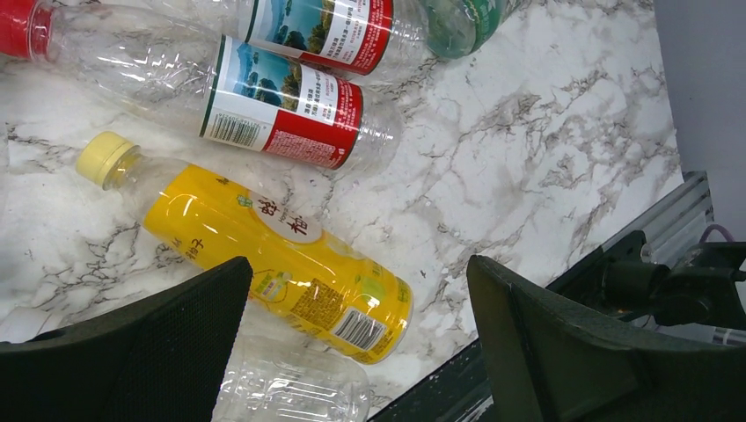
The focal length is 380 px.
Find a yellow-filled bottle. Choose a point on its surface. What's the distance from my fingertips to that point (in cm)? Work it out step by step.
Where the fingertips would meet: at (358, 263), depth ≈ 14.9 cm
Yellow-filled bottle: at (340, 298), depth ≈ 23.8 cm
Forward = object depth - fingertip depth = 23.8 - 14.9 = 8.9 cm
Right of the fingertips ≈ -1.5 cm
Down from the fingertips ≈ 3.3 cm
Distance = sqrt(forward^2 + right^2 + down^2) = sqrt(8.9^2 + (-1.5)^2 + 3.3^2) = 9.6 cm
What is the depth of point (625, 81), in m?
0.519
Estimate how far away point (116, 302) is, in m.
0.237
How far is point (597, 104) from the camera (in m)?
0.488
